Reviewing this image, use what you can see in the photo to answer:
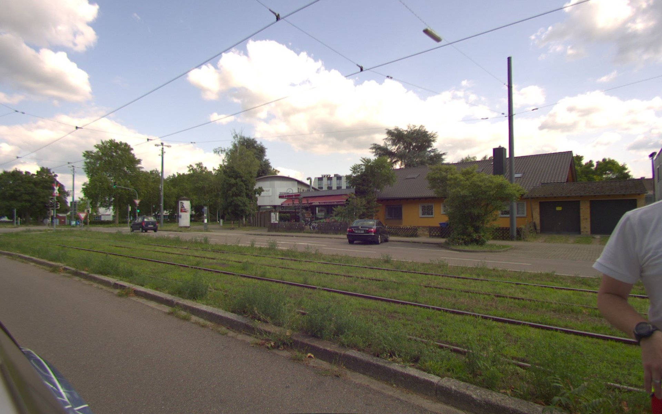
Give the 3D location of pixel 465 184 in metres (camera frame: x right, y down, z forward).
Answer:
(7.11, -1.07, 17.53)

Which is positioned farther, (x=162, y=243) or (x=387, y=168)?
(x=387, y=168)

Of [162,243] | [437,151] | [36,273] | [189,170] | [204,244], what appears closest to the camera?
[36,273]

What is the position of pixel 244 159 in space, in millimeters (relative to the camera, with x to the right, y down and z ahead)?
(-11955, -6616, 50870)

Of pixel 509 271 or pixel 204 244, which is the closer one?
pixel 509 271

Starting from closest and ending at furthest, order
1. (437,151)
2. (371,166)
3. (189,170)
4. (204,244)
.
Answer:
(204,244) < (371,166) < (437,151) < (189,170)

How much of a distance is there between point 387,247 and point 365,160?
17109mm

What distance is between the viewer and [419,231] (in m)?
27.5

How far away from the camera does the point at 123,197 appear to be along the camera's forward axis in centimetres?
7205

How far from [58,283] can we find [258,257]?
20.2ft

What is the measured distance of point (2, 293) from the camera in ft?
21.9

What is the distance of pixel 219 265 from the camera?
420 inches

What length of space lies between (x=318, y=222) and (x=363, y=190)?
776cm

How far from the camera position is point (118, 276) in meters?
7.76

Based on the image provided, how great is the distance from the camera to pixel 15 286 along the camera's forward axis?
734cm

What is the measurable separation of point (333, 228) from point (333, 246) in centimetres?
1083

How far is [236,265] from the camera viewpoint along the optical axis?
34.3 feet

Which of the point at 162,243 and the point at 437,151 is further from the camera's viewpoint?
the point at 437,151

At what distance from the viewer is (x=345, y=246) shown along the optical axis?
735 inches

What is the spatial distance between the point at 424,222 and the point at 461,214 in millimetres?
15277

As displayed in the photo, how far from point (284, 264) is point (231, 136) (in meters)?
42.9

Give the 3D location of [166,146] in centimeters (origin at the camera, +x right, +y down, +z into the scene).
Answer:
(-2070, -746, 4453)

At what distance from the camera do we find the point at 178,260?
1190cm
